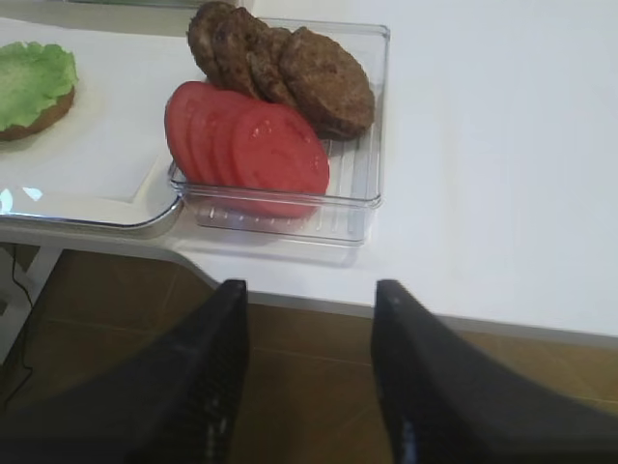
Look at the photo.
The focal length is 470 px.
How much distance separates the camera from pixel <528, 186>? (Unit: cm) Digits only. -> 34.9
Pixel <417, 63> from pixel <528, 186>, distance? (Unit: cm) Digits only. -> 16.2
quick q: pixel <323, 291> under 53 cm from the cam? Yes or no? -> Yes.
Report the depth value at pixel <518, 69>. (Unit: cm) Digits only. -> 43.3
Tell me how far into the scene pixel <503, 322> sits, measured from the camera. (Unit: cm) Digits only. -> 28.5
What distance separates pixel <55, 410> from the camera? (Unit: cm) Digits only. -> 6.0
